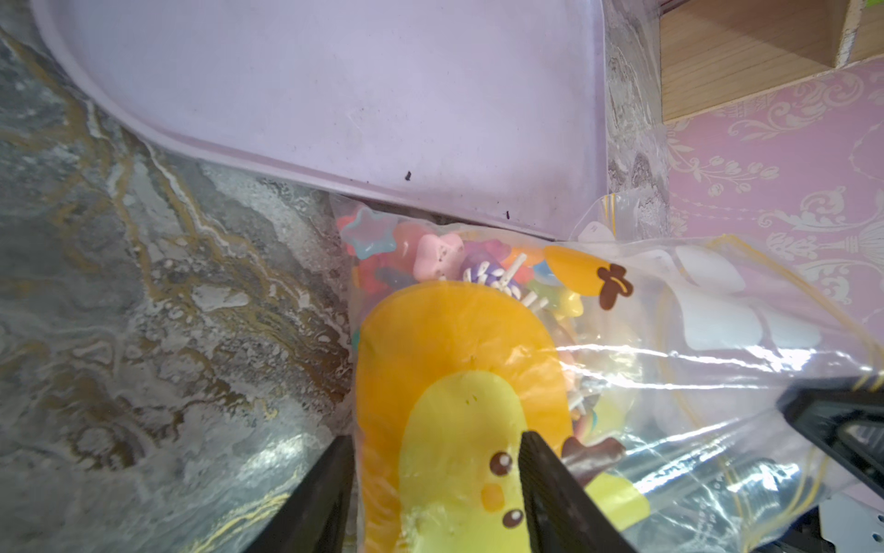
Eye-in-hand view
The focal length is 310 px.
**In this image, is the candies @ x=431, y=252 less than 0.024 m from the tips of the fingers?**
Nope.

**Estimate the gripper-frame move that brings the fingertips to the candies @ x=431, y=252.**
Left 0.002 m / up 0.047 m / forward 0.033 m.

